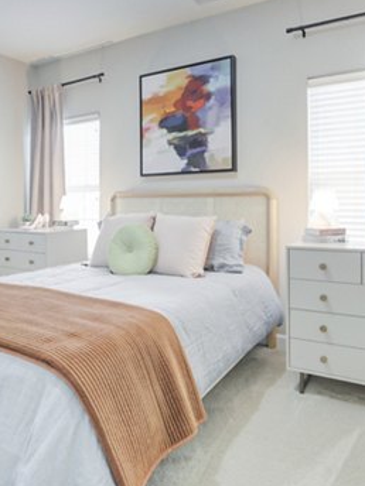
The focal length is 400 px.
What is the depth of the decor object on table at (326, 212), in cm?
244.5
